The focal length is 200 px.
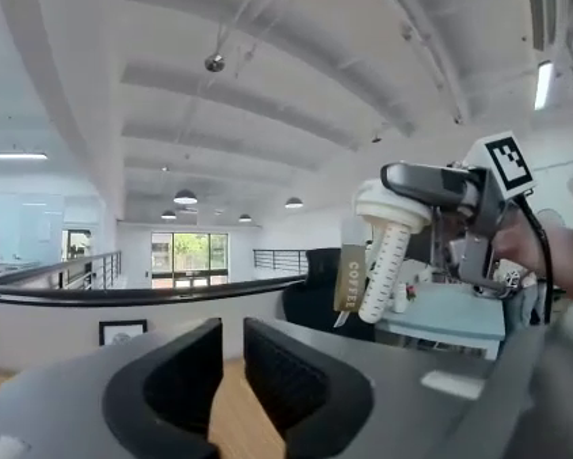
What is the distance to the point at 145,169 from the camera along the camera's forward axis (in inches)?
171.38

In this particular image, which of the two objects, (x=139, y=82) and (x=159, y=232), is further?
(x=159, y=232)

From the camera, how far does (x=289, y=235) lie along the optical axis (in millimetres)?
6220

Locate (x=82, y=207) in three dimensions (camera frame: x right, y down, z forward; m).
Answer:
(-4.679, -0.500, 3.258)

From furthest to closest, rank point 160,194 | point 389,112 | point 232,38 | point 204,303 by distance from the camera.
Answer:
point 160,194 > point 389,112 > point 232,38 > point 204,303

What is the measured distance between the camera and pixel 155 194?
527.0 centimetres

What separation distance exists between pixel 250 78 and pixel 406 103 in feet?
9.967

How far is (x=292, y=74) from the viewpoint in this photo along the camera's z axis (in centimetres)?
272.8

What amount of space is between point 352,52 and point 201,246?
567.8 centimetres

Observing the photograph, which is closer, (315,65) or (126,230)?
(315,65)

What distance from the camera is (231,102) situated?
3079 millimetres

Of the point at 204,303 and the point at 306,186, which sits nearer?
the point at 204,303

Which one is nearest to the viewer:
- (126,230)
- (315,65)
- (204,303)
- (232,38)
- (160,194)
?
(204,303)

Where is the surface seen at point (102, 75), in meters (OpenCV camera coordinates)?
(-1.843, -1.679, 1.267)

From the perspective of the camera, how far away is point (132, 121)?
3.012 metres

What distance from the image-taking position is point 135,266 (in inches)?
186.03

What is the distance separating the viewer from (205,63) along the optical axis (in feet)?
4.861

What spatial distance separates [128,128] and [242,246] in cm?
439.6

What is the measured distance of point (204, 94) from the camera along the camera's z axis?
276.4 cm

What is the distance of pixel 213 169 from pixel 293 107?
9.511 ft

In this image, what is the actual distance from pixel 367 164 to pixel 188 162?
15.415ft

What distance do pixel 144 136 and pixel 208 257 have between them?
376.3 cm

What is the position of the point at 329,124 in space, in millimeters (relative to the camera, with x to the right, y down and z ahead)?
(1027, -2320, 4353)
